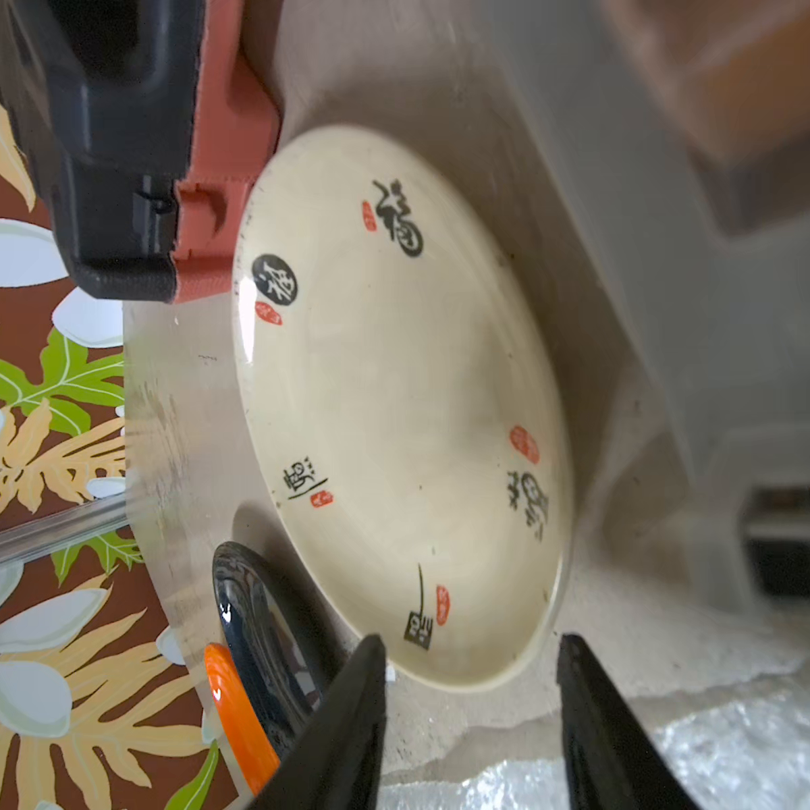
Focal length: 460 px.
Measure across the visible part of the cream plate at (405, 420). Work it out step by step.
Real size ~ 14.0 cm
Edges: (309, 133), (496, 683)
Apparent size = sqrt((496 - 309)**2 + (683 - 133)**2) = 581 px
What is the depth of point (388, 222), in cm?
11.7
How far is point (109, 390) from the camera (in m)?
0.509
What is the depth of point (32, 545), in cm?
62.6
